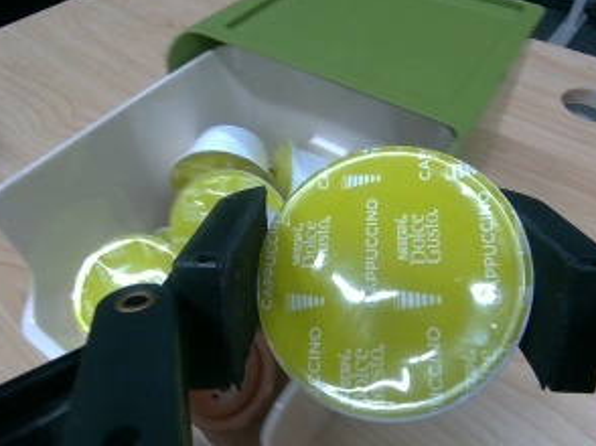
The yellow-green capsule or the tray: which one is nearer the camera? the yellow-green capsule
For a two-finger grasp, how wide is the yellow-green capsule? 5.1 centimetres
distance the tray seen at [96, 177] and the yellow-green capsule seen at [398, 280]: 16.5 centimetres
